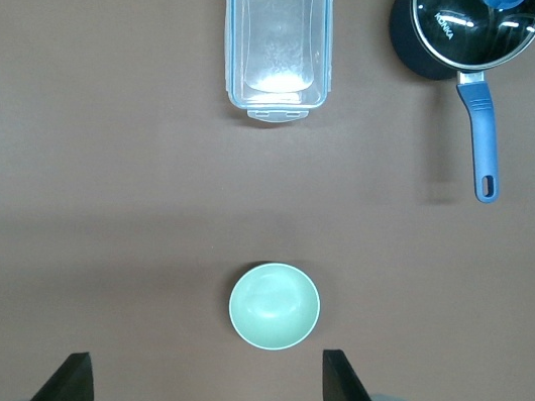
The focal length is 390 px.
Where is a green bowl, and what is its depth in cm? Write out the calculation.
Position in the image: (275, 304)
Edge pixels: (229, 306), (319, 306)
Size in the image = 319 - 229 = 90 px
Physical size ≈ 13.6 cm
Depth = focal length * physical size / size in the image = 390 * 13.6 / 90 = 58.9 cm
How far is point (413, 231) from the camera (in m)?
0.613
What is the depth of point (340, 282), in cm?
62.3
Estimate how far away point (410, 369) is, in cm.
64.1
